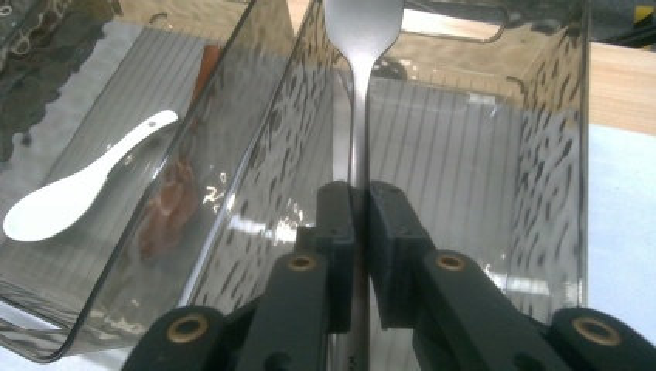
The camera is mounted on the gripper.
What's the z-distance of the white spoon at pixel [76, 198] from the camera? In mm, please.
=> 237mm
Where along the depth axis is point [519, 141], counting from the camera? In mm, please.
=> 235mm
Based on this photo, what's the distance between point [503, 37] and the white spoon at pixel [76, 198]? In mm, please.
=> 319mm
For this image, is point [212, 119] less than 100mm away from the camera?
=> No
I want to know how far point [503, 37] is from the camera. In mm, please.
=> 229mm
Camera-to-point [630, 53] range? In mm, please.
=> 255mm
